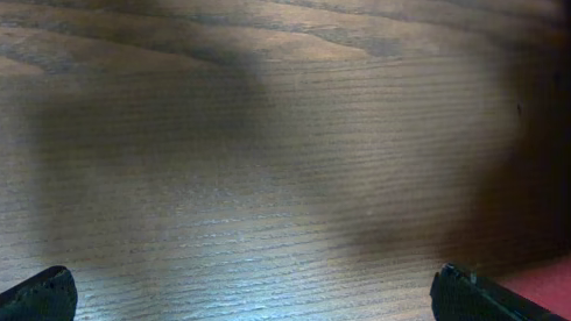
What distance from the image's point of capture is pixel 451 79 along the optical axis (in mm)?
223

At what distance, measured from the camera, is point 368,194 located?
0.202 metres

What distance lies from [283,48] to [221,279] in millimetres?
119

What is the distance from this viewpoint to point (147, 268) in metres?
0.167

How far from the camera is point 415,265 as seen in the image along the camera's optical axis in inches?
8.11

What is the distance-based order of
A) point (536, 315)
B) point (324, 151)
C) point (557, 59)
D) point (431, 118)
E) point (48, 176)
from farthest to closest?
1. point (557, 59)
2. point (431, 118)
3. point (324, 151)
4. point (48, 176)
5. point (536, 315)

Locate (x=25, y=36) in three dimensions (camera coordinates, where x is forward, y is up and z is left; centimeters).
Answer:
(16.0, 5.6, 11.8)

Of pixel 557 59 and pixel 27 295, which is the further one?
pixel 557 59

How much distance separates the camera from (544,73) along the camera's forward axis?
24.3cm

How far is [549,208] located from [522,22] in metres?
0.114

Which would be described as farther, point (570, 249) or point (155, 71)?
point (570, 249)

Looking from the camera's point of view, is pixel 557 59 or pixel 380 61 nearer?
pixel 380 61

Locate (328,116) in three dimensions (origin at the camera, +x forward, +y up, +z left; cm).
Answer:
(19.9, 2.3, -2.2)

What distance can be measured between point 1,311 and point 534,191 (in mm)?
258

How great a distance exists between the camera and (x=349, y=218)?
19.8 cm

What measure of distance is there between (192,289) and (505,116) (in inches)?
7.88

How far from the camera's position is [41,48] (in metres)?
0.162

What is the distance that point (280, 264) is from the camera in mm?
185

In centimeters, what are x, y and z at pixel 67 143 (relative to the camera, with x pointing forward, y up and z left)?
(16.2, 0.8, 9.8)

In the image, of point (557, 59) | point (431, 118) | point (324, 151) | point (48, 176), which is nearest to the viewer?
point (48, 176)

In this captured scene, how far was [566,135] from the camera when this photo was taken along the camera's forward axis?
243 mm

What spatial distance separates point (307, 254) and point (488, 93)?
0.471 ft

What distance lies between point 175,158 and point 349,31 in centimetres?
11.5
